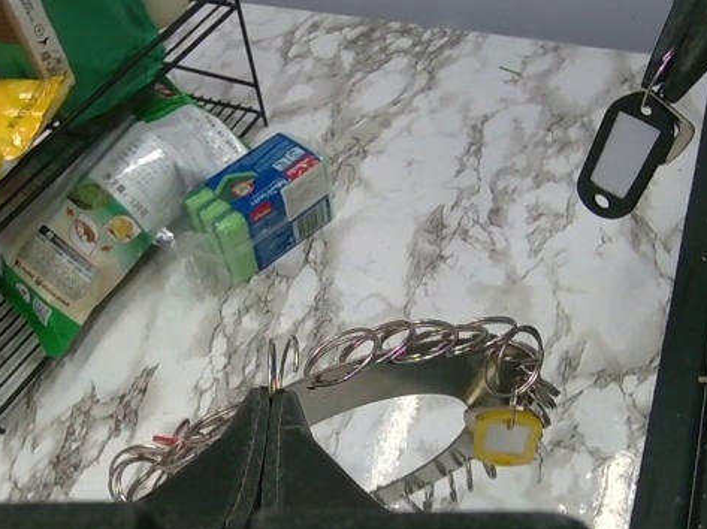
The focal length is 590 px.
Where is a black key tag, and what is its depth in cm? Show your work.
Location: (634, 139)
Opposite edges: (595, 140), (655, 170)
Apparent size = √((655 − 595)² + (170 − 140)²) = 67 px
Physical size ≈ 2.1 cm
Distance = focal length × physical size / apparent size = 590 × 2.1 / 67 = 18.5 cm
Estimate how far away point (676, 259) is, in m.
0.497
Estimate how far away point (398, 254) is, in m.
0.539
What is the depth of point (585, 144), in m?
0.586
